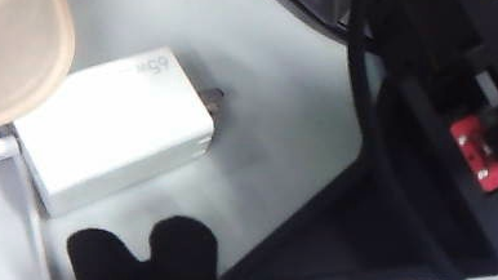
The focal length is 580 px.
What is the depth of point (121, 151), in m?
0.217
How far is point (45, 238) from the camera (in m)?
0.226
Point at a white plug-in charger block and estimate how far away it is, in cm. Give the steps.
Location: (129, 118)
Opposite edges: (25, 161), (195, 91)
Size in the image = sqrt((195 - 25)^2 + (161 - 91)^2) = 184 px
Actual size ≈ 6.7 cm
Distance = focal length * actual size / size in the image = 580 * 6.7 / 184 = 21.1 cm
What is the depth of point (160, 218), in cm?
24.3
